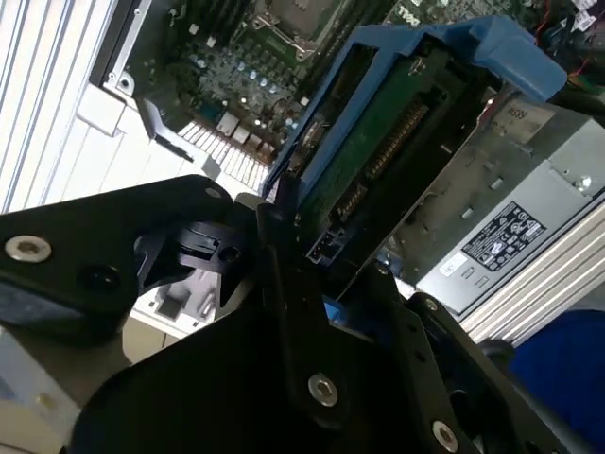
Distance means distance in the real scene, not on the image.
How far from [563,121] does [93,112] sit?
0.401m

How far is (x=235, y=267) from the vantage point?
112 mm

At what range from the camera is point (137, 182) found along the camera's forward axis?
0.520 meters

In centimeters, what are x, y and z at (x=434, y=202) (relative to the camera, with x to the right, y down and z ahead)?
(15.4, -2.6, 43.3)

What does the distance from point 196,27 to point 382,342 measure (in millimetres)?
405

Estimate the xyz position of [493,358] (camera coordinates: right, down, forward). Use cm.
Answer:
(32.9, 22.8, 63.3)

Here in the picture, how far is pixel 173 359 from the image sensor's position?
0.220ft

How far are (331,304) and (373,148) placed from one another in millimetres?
52

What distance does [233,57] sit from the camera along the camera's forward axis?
42.1 cm

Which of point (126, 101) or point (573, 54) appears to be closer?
point (126, 101)

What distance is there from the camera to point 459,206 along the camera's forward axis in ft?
1.271

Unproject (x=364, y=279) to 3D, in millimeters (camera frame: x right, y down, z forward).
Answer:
(21, 18, 122)

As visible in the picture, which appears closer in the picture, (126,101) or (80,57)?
(126,101)

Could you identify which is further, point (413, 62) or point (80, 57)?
point (80, 57)

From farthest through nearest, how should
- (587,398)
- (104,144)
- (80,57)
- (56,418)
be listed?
(587,398)
(104,144)
(80,57)
(56,418)

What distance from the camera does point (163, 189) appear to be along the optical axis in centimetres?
10.2

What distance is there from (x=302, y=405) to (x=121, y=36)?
1.018ft

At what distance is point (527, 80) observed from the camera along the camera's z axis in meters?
0.091

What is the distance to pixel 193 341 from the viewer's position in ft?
0.238

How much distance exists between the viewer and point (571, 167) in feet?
1.062

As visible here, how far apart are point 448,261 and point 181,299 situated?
1.372ft

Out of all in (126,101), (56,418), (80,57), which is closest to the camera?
(56,418)

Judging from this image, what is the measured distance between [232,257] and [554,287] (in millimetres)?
645
